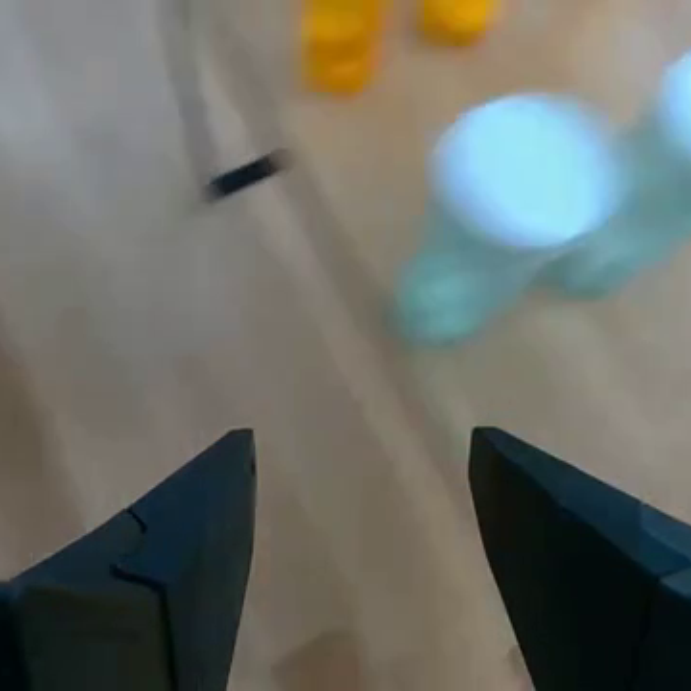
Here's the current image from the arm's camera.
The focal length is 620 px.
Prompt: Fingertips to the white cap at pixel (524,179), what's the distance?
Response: Around 51 mm.

